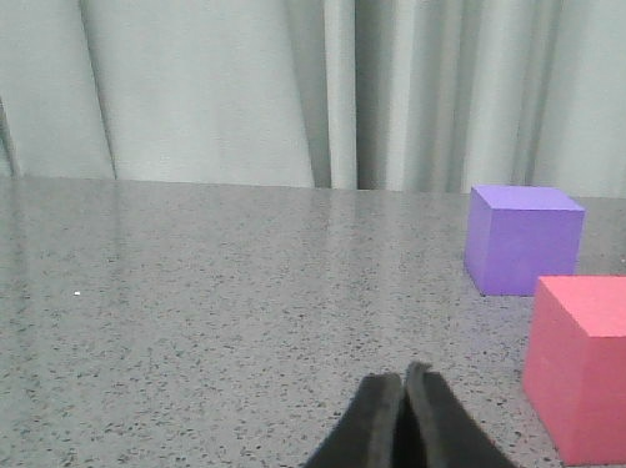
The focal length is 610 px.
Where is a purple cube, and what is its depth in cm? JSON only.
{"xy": [522, 230], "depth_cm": 38.7}
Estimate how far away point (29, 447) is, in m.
0.241
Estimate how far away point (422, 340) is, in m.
0.341
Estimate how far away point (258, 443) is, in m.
0.251
